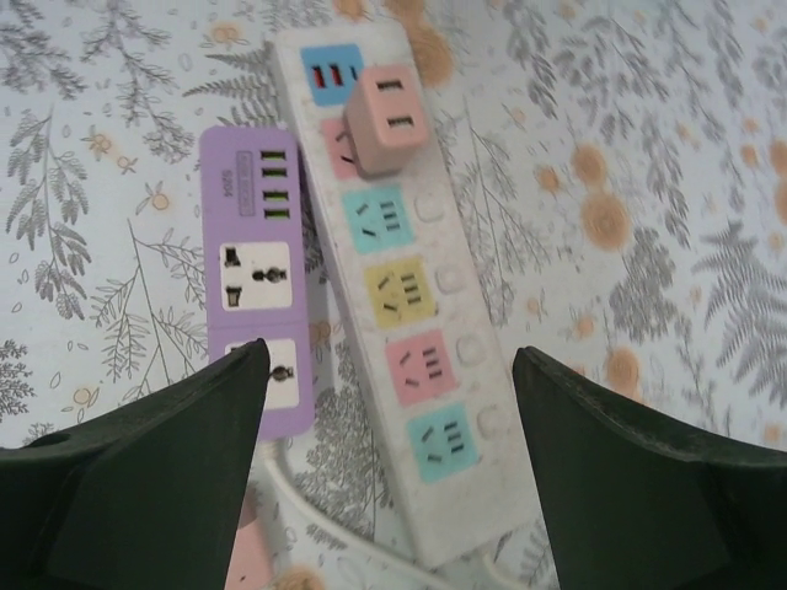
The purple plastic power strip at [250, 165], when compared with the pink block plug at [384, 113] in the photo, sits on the left.
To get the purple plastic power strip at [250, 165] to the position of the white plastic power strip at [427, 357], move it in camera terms 9.2 cm right, 10.0 cm down and 1.5 cm forward.
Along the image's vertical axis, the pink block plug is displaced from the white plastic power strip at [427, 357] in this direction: up.
